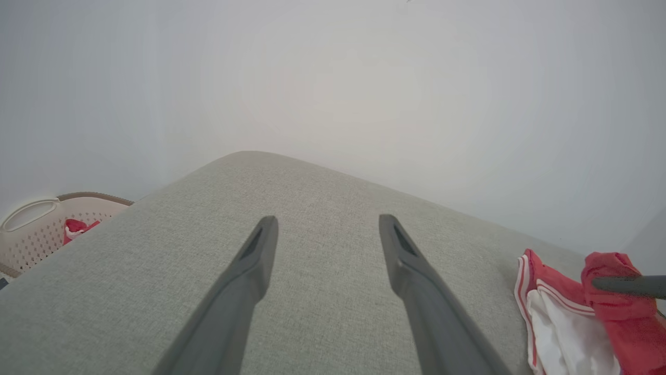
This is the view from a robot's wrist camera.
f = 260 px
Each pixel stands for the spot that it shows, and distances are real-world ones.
**Question:** Measure the straight-line distance from the spot at (x=522, y=352) to the spot at (x=127, y=271). Round it. Spell it out.
**Answer:** thirty-eight centimetres

**Question:** Distance of the spot at (x=356, y=263) from the lens? Round it. Spell it out.
**Answer:** twenty-eight centimetres

**Question:** Of the two, the spot at (x=253, y=159) and the spot at (x=232, y=145), which is closest to the camera?
**Answer:** the spot at (x=253, y=159)

**Question:** Which is at a greater distance from the camera, the spot at (x=127, y=271) or the spot at (x=332, y=238)?
**Answer:** the spot at (x=332, y=238)

